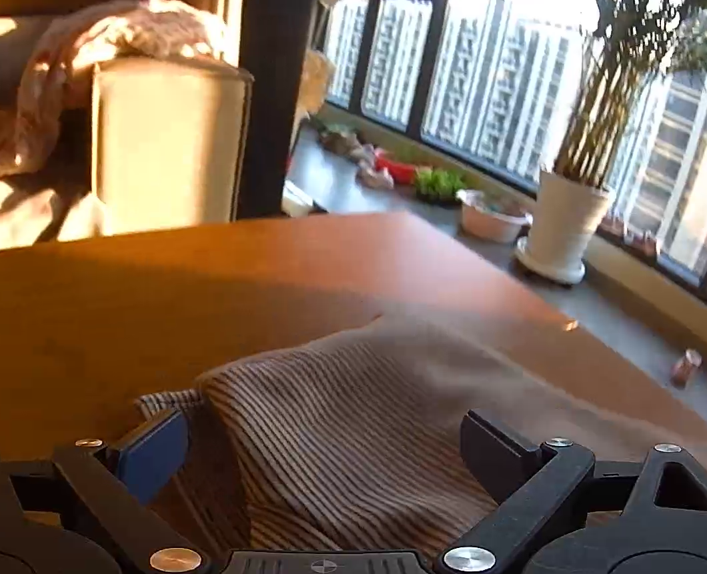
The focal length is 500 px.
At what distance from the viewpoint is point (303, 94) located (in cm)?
166.7

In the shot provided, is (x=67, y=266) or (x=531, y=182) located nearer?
(x=67, y=266)

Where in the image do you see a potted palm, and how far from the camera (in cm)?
(567, 229), 182.2 cm

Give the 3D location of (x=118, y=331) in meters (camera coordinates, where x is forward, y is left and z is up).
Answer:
(0.307, 0.156, -0.029)

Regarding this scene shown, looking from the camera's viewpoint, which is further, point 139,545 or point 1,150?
point 1,150

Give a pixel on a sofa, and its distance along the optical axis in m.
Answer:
(167,142), 0.685 m

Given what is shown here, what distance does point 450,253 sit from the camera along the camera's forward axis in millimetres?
543

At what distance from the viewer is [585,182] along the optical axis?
1783mm

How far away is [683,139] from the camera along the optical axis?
5.668 feet

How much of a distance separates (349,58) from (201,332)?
368.9cm

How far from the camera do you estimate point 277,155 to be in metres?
1.419

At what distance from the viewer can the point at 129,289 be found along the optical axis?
353 millimetres

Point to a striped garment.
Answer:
[353, 409]

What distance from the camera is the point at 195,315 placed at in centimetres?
34.2

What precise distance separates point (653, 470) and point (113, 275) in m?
0.381

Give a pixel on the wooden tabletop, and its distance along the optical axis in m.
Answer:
(53, 309), 0.311 m

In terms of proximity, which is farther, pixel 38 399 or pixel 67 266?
pixel 67 266

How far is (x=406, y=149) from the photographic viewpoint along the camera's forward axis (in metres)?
3.032

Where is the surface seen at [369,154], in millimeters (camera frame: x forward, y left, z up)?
(2903, -98, 785)

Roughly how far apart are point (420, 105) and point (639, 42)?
5.456 ft

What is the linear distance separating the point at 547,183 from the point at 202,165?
150.7 centimetres
